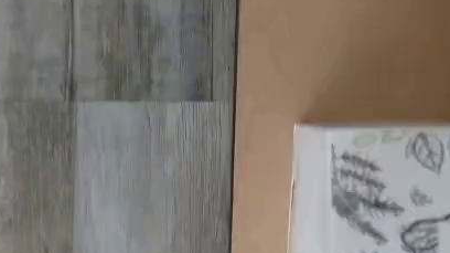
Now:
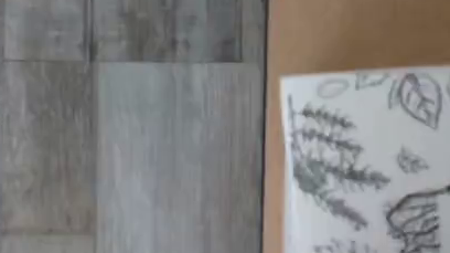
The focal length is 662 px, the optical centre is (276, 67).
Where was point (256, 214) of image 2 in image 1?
[224, 243]
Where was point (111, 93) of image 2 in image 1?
[90, 130]
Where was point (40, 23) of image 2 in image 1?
[23, 65]
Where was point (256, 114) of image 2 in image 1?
[225, 149]
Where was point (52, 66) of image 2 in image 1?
[33, 106]
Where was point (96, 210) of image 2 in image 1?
[73, 241]
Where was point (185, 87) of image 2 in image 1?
[159, 125]
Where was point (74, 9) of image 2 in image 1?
[56, 52]
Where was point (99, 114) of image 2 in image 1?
[78, 150]
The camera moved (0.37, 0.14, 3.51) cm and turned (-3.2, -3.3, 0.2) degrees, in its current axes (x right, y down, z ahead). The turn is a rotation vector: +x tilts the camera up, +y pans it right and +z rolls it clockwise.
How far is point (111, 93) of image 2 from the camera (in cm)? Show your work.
Same point in image 1: (90, 130)
Lens distortion: small
Corrected for the turn = (90, 130) rotated by (3.2, 3.3, -0.2) degrees = (131, 93)
Shift in x = 131 - 111 = 20 px
Pixels from centre = 131 - 276 = -145 px
Depth = (focal length * move right - pixels from centre * move ahead) / shift = (662 * 0.37 - (-145) * 3.51) / 20 = (244.94 - (-508.95)) / 20 = 753.89 / 20 = 37.7 cm
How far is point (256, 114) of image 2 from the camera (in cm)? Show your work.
Same point in image 1: (225, 149)
Lens distortion: small
Corrected for the turn = (225, 149) rotated by (3.2, 3.3, -0.2) degrees = (264, 112)
Shift in x = 264 - 256 = 8 px, too small to triangulate
Depth by eye ~ 37.8 cm
